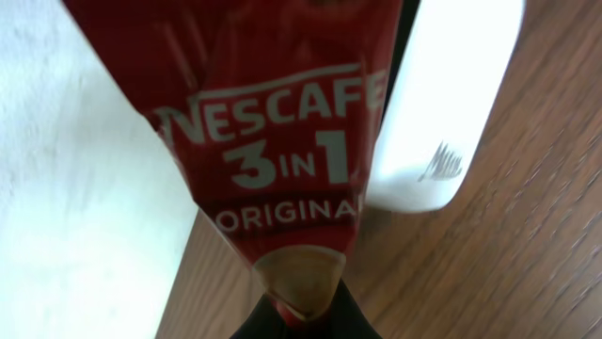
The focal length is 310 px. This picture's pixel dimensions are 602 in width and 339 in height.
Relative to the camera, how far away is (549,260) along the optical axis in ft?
0.409

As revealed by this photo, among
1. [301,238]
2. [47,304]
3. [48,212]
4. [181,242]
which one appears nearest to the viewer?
[301,238]

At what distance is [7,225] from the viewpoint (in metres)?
0.150

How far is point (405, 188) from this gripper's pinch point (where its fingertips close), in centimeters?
4.5

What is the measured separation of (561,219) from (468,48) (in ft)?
0.276

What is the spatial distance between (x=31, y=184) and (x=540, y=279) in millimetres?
237

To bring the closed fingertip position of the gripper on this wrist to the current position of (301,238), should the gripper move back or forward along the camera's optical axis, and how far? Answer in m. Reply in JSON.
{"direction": "back", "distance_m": 0.030}

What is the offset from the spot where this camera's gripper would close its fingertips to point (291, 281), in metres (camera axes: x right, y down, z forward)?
(-0.002, -0.010, -0.029)

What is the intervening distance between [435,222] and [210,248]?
0.169 metres

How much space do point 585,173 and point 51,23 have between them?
224 mm

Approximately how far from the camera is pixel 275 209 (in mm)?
64

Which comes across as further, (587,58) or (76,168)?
(76,168)

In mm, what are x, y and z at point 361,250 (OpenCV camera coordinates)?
(32, 45, 170)

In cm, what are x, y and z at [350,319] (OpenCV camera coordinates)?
(0.9, 3.0, 6.1)

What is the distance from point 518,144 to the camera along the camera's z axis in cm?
13.0

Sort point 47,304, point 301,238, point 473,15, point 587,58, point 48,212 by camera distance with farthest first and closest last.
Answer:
point 47,304
point 48,212
point 587,58
point 473,15
point 301,238

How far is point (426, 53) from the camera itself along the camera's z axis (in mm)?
90

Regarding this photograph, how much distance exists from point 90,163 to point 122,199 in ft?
0.110

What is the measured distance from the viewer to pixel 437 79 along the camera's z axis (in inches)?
3.62

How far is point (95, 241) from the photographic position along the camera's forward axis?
0.190m

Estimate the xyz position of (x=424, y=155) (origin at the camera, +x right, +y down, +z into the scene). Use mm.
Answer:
(40, -5, 100)

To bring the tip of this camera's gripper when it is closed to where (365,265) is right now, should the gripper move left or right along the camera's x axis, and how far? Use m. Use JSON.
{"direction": "right", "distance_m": 0.035}

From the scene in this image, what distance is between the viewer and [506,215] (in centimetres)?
13.3

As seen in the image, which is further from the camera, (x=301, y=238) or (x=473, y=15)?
(x=473, y=15)

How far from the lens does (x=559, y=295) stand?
0.404ft

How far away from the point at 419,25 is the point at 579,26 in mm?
82

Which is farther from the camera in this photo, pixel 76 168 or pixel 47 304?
pixel 47 304
